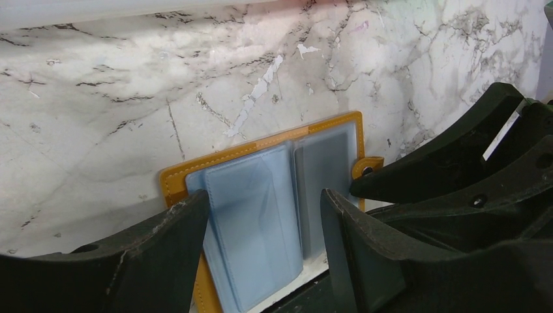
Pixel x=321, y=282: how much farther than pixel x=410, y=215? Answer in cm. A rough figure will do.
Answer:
7 cm
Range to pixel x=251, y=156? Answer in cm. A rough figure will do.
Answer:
17 cm
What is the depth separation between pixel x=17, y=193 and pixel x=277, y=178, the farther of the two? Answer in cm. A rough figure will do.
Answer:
7 cm
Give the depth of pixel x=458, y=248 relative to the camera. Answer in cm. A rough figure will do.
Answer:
17 cm
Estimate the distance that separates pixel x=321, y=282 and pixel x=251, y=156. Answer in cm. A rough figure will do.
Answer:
14 cm
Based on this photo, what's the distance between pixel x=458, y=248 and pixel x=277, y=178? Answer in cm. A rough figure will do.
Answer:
12 cm
